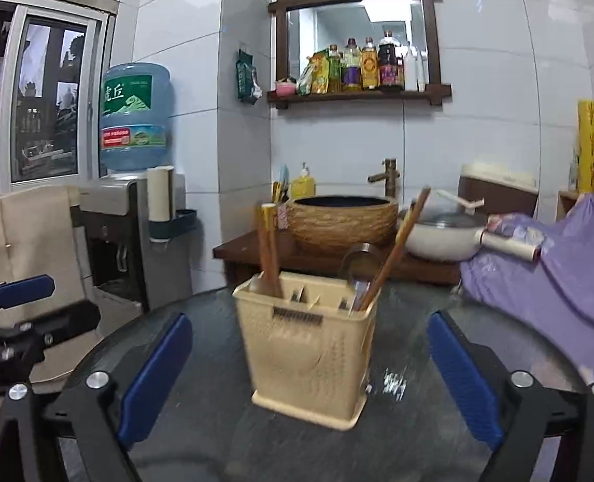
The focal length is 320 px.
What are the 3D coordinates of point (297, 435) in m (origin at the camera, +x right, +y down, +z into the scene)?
(-0.002, 0.218, 0.310)

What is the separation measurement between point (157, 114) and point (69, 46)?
57.9 cm

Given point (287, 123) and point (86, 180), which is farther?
point (287, 123)

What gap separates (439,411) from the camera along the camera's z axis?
0.322 metres

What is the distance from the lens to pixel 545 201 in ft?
3.315

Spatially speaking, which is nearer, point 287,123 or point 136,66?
point 136,66

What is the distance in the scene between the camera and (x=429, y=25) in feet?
3.246

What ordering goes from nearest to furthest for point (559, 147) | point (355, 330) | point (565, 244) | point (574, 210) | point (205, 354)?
point (355, 330) < point (205, 354) < point (565, 244) < point (574, 210) < point (559, 147)

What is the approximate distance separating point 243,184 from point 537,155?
121.1 cm

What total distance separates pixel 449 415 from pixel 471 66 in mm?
1254

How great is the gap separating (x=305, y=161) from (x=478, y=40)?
0.940 meters

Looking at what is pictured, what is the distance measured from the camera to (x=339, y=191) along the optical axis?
134.2 centimetres

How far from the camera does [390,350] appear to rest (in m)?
0.470

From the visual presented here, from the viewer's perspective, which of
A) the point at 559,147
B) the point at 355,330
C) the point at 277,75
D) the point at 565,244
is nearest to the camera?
the point at 355,330

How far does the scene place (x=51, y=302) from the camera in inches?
36.04

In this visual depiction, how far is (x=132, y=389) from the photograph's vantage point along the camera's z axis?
0.075 m

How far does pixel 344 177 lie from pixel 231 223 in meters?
0.508

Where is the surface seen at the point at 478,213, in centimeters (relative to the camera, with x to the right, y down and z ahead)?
(55.7, -7.9, 86.8)

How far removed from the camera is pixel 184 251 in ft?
3.864

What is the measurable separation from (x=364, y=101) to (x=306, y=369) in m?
1.174

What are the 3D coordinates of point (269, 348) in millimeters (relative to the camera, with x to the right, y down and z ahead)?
(-30, 115, 327)

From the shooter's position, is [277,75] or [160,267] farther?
[277,75]

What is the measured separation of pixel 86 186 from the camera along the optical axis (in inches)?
38.15
